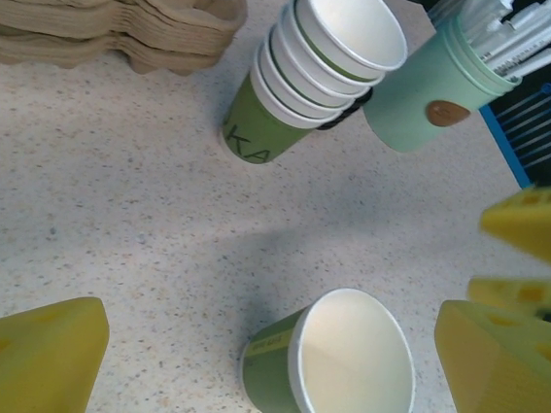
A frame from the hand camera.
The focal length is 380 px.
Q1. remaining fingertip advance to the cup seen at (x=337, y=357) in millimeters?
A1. 118 mm

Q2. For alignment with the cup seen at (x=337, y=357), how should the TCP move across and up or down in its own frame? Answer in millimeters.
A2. right 49 mm, then down 166 mm

